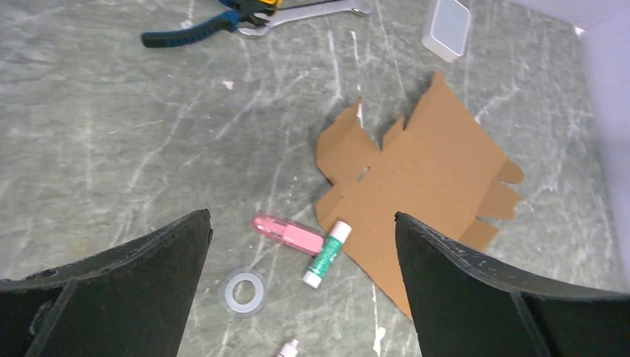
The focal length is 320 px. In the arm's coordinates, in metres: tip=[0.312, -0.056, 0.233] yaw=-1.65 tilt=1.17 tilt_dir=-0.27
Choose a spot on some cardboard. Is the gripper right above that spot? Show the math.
Cardboard: at (434, 175)
Going straight down, the gripper lands at: (224, 241)
Error right in the picture ≈ 0.297 m
Error up in the picture ≈ 0.107 m
Picture right, in the arm's axes = (cos(yaw), sin(yaw)) = (cos(-1.65), sin(-1.65)) = (-0.079, -0.997)
Picture up, in the arm's axes = (-sin(yaw), cos(yaw)) = (0.997, -0.079)
Move = error right × picture right + error up × picture up = 0.297 × (-0.079, -0.997) + 0.107 × (0.997, -0.079) = (0.083, -0.305) m
Target = tip + move = (0.312, -0.056) + (0.083, -0.305) = (0.395, -0.361) m
Length of the move = √(0.083² + (-0.305)²) = 0.316 m
Lined up (within 0.02 m)? 0.316 ≥ 0.02, so no
